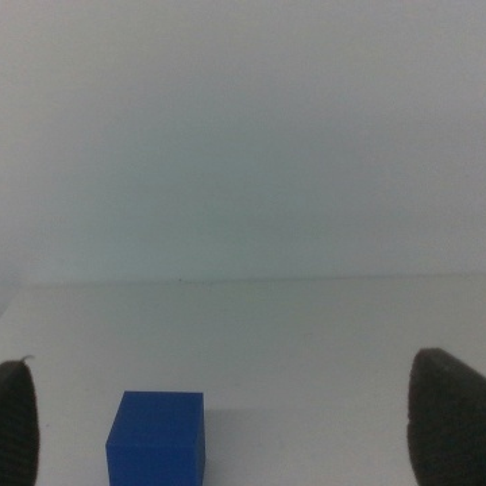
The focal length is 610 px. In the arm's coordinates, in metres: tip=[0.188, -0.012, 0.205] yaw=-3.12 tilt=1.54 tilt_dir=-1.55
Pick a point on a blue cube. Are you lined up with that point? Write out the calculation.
Blue cube: at (155, 443)
Spot straight below the gripper: below the image
Gap right in the image ≈ -0.028 m
Gap up in the image ≈ 0.166 m
Image right, in the arm's axes = (cos(yaw), sin(yaw)) = (cos(-3.12), sin(-3.12)) = (-1.000, -0.022)
Image up, in the arm's axes = (-sin(yaw), cos(yaw)) = (0.022, -1.000)
Move = gap right × image right + gap up × image up = -0.028 × (-1.000, -0.022) + 0.166 × (0.022, -1.000) = (0.032, -0.165) m
Goal = tip + move = (0.188, -0.012) + (0.032, -0.165) = (0.220, -0.177) m
Length of the move = √(0.032² + (-0.165)²) = 0.168 m
Lined up (within 0.02 m)? 0.168 ≥ 0.02, so no
